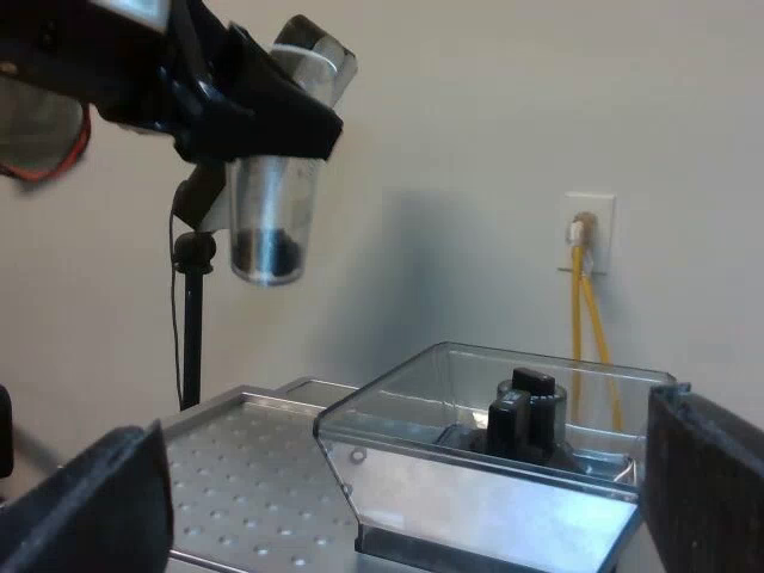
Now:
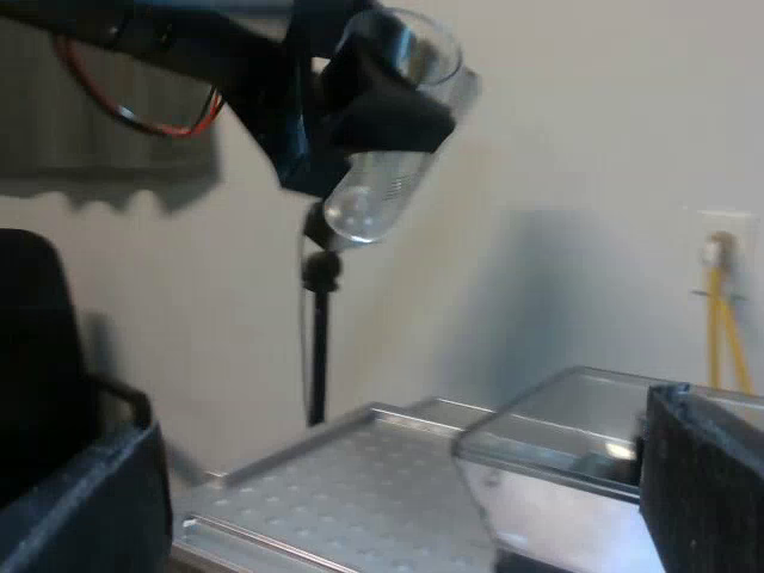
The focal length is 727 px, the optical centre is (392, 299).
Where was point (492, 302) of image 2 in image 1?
[370, 282]
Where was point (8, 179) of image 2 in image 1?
out of view
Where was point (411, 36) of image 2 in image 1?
moved
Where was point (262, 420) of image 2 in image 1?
[132, 410]
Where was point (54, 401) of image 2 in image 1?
out of view
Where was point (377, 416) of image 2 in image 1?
[247, 399]
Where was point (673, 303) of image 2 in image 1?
[540, 281]
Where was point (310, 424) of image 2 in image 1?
[182, 409]
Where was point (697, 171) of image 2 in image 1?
[561, 153]
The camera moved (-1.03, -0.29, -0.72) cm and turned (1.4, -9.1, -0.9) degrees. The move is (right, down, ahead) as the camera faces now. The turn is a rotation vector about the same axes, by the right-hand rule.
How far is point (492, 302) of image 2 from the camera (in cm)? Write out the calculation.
In image 1: (370, 282)
Lens distortion: small
Without the rotation = (370, 282) rotated by (-1.4, 9.1, 0.9) degrees = (486, 300)
Shift in x = 486 - 492 = -6 px, too small to triangulate
Depth ≈ 130.1 cm
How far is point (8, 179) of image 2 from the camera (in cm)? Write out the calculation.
In image 1: out of view, so can't triangulate
Depth ≈ 220.1 cm
